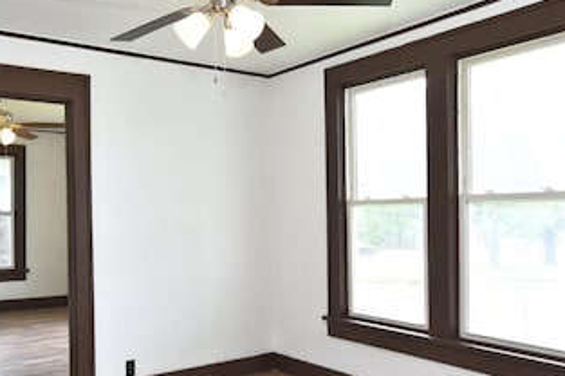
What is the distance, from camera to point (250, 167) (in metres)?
5.11

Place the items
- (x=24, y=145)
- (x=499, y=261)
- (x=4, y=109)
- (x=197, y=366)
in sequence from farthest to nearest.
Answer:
(x=24, y=145)
(x=4, y=109)
(x=197, y=366)
(x=499, y=261)

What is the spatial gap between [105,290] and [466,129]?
2711 millimetres

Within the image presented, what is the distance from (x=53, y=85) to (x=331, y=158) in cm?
215

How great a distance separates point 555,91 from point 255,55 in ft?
6.89

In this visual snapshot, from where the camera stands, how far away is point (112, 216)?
4.19 meters

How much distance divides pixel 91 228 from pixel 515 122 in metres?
2.87

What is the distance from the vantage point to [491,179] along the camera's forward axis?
3.69 m

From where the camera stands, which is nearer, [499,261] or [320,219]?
[499,261]

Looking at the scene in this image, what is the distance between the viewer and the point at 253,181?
513cm

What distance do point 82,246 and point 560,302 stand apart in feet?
9.93

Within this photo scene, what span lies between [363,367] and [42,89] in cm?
306

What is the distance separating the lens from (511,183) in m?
3.59

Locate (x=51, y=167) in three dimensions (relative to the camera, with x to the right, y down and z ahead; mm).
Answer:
(-3529, -314, 8417)

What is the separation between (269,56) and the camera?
4636mm

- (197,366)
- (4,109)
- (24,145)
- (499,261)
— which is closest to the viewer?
(499,261)

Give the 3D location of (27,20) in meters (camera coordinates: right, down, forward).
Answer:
(-1.63, -1.06, 3.54)

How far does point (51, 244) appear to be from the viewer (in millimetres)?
8379

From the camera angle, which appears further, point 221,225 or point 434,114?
point 221,225

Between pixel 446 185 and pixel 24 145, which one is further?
pixel 24 145

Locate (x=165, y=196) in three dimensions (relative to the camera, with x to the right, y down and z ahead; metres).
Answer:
(-0.95, 0.07, 4.51)

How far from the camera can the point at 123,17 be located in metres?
3.56

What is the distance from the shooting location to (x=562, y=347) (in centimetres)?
333
